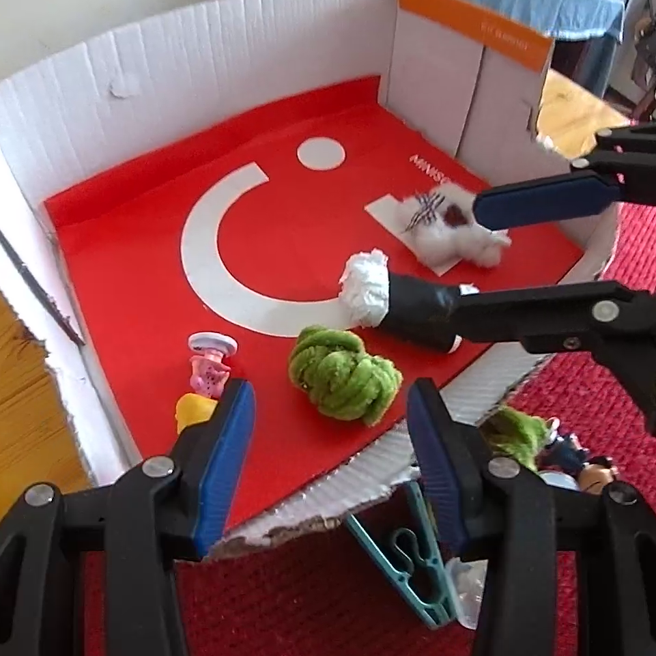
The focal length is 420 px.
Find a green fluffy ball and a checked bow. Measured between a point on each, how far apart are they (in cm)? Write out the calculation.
Green fluffy ball: at (343, 376), depth ≈ 14.8 cm
Checked bow: at (427, 209), depth ≈ 22.1 cm
Gap across the image ≈ 8.7 cm
Depth gap = 22.1 - 14.8 = 7.3 cm
Distance = √(gap across the image² + depth gap²) = √(8.7² + 7.3²) = 11.4 cm
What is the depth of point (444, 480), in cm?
7.8
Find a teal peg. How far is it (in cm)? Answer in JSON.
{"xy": [427, 553], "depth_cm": 13.0}
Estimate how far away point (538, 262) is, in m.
0.218
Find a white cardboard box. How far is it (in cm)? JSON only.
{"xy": [193, 82], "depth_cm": 21.8}
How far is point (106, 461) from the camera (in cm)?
12.3
